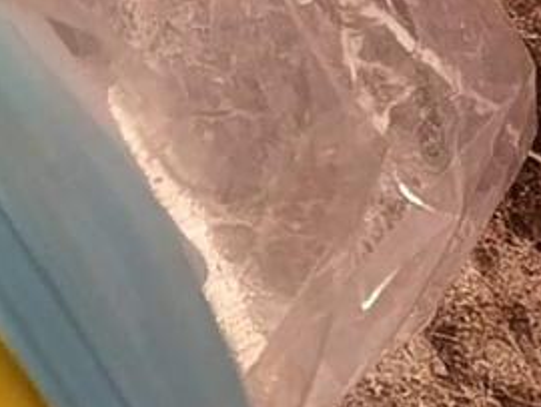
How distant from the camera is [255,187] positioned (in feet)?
0.709

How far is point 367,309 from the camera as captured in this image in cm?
22.2

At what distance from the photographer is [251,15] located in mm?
219

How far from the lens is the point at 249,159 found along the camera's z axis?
217mm

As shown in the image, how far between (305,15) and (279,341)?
105mm

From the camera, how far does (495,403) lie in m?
0.225

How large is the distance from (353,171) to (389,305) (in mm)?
47

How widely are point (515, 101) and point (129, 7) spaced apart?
0.135 meters

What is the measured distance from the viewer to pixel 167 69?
21.9cm

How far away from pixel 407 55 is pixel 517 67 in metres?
0.042

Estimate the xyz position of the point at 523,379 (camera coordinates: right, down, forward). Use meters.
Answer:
(0.088, 0.060, 0.222)

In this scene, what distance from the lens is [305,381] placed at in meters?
0.221

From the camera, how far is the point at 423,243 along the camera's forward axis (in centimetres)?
22.1

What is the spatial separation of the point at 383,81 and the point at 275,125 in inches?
1.47

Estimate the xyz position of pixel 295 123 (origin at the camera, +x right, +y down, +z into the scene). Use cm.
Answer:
(0.8, -2.5, 21.7)

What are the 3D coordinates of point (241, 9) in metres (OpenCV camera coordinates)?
(-0.009, -0.064, 0.219)

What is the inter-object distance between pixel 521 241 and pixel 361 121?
6.9 centimetres

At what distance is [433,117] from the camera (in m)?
0.215
